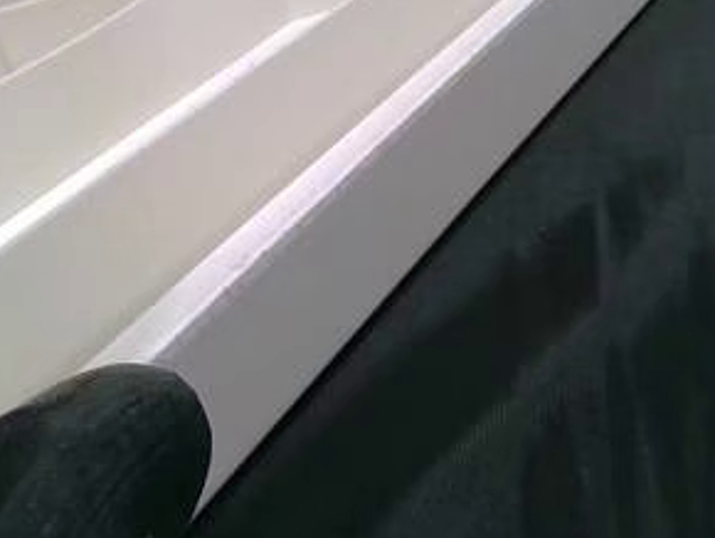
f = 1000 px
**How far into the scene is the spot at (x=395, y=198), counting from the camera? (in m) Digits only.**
0.183

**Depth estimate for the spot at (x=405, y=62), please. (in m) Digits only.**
0.208

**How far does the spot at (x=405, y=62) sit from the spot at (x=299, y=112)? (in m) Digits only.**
0.034

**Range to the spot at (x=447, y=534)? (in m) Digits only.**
0.139

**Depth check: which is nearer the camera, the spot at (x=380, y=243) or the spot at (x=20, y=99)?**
spot at (x=380, y=243)

